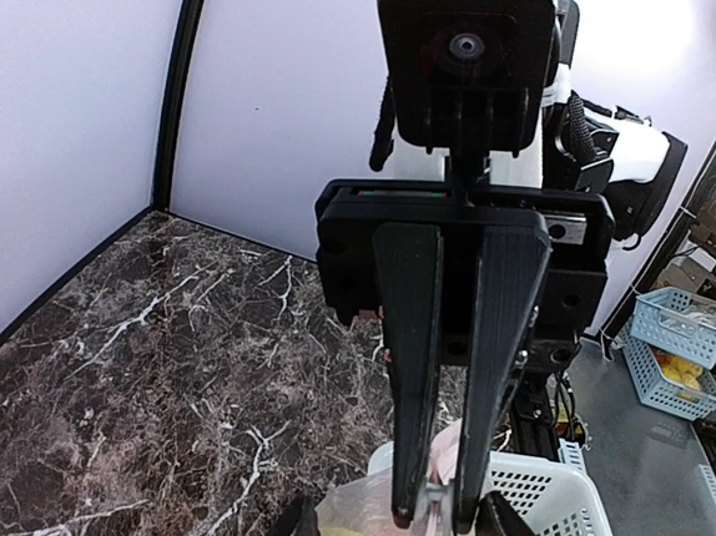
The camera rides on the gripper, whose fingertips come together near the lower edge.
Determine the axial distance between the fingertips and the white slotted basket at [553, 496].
0.225 meters.
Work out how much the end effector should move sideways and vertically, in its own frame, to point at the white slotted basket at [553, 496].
Right by 0.181 meters; down by 0.298 meters.
